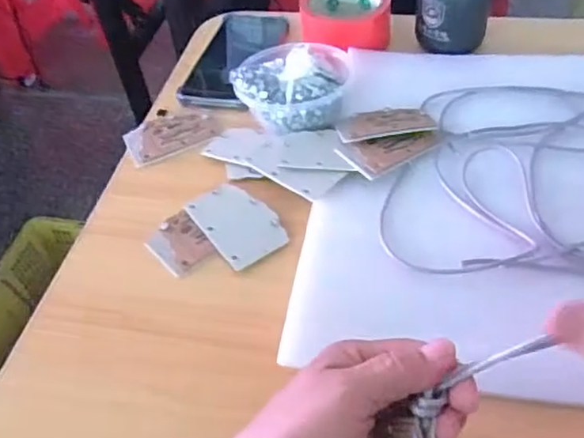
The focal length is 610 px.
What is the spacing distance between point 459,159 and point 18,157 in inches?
63.06

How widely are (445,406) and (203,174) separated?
343 millimetres

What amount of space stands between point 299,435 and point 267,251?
0.232 metres

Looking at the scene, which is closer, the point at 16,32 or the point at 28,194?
the point at 28,194

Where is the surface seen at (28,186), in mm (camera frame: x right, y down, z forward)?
(-744, -91, 1756)

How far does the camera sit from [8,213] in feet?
5.588

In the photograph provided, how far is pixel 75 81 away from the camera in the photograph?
218.6 centimetres

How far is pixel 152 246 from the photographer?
0.506 m

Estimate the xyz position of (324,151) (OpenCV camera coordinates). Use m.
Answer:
(0.028, -0.059, 0.536)

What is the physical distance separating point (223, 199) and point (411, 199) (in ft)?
0.520

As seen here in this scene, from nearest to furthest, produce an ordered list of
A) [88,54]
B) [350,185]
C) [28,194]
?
[350,185] < [28,194] < [88,54]

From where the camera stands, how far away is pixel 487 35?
0.653 metres

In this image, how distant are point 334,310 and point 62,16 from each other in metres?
1.987

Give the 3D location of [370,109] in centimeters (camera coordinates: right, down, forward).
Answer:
(7.5, -10.4, 57.7)

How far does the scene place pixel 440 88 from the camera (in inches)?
23.37

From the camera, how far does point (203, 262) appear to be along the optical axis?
1.612 feet

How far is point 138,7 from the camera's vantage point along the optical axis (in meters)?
1.119

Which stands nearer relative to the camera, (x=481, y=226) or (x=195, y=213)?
(x=481, y=226)

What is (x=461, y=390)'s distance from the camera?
0.290 m

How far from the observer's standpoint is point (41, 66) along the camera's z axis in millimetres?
2078

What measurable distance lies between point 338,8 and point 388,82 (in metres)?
0.159

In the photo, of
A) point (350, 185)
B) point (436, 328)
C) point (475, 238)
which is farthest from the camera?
point (350, 185)
